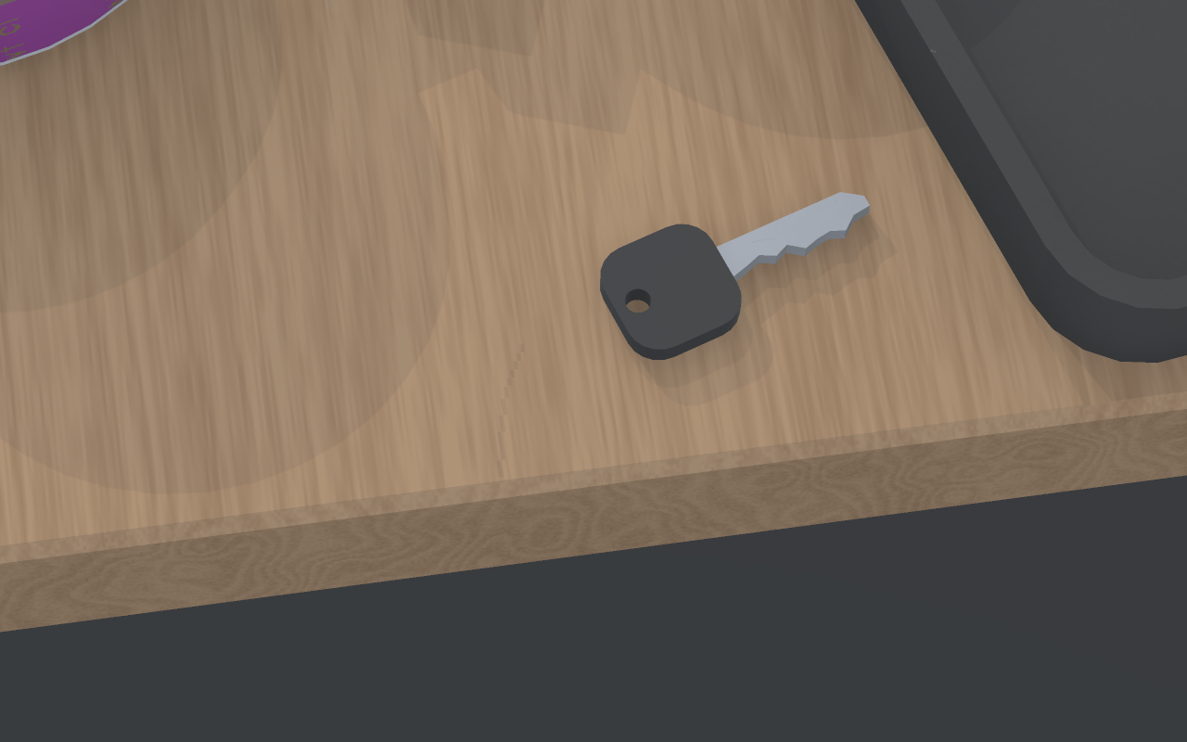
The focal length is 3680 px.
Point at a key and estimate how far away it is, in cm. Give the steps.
Pixel: (707, 275)
Endpoints: (614, 316), (868, 203)
Span in the image = sqrt((868 - 614)**2 + (316 - 203)**2) = 278 px
Actual span ~ 4.4 cm
Distance = focal length * actual span / span in the image = 3680 * 4.4 / 278 = 58.2 cm
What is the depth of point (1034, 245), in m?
0.547
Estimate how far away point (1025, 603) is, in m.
1.387
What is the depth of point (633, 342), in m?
0.552
